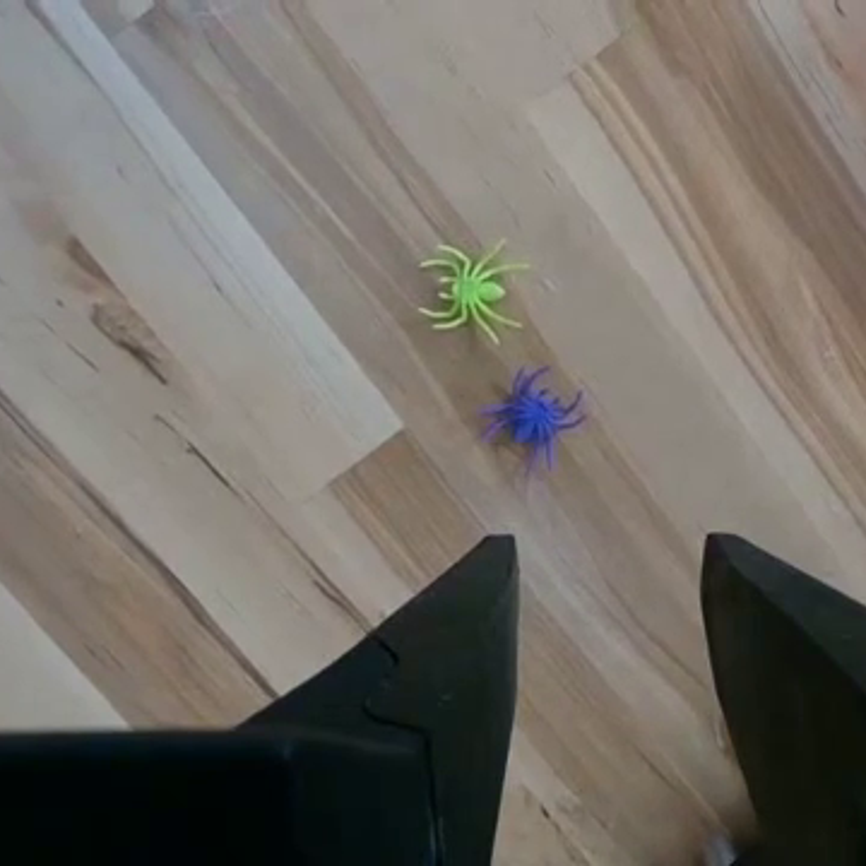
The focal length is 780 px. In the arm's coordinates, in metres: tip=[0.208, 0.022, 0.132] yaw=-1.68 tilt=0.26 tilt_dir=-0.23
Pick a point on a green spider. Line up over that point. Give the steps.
Green spider: at (475, 287)
Where the gripper would land: (565, 445)
Error right in the image ≈ -0.029 m
Error up in the image ≈ 0.050 m
Image right, in the arm's axes = (cos(yaw), sin(yaw)) = (cos(-1.68), sin(-1.68)) = (-0.109, -0.994)
Image up, in the arm's axes = (-sin(yaw), cos(yaw)) = (0.994, -0.109)
Move = error right × image right + error up × image up = -0.029 × (-0.109, -0.994) + 0.050 × (0.994, -0.109) = (0.053, 0.023) m
Goal = tip + move = (0.208, 0.022) + (0.053, 0.023) = (0.261, 0.045) m
Distance to move = √(0.053² + 0.023²) = 0.058 m
Lined up already (within 0.02 m)? 0.058 ≥ 0.02, so no
